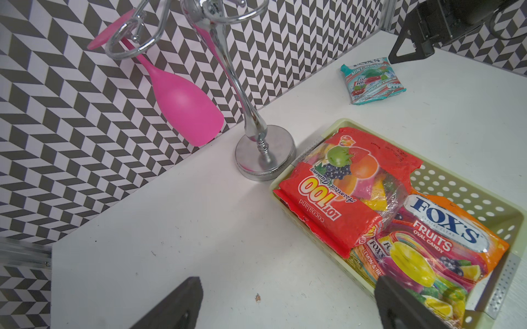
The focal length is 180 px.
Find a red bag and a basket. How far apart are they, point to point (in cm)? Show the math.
Red bag: at (344, 191), depth ~ 25.4 cm
Basket: at (498, 214), depth ~ 25.5 cm
Difference in the image plane ~ 21.6 cm
Depth difference = 25.5 - 25.4 = 0.1 cm
Total distance = sqrt(difference in the image plane**2 + depth difference**2) = sqrt(21.6**2 + 0.1**2) = 21.6 cm
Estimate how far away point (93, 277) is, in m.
0.369
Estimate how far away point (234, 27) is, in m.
0.396
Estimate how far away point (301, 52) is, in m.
0.532
